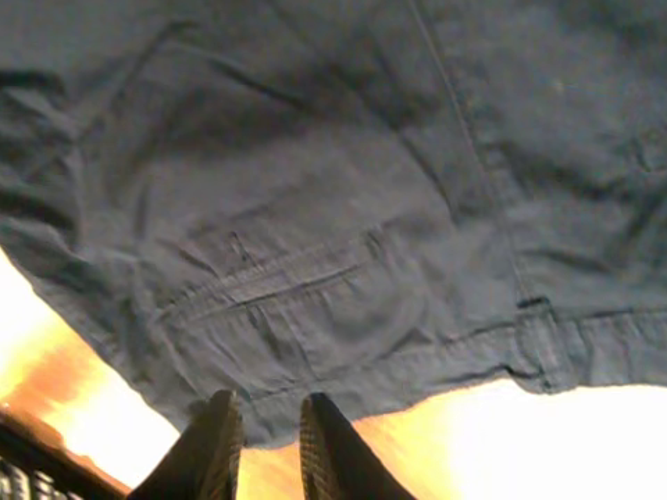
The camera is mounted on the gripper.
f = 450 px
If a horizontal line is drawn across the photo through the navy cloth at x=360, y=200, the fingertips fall below it.
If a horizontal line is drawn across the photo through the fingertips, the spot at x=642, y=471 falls below it.
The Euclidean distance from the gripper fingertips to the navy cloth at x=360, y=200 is 145 millimeters.
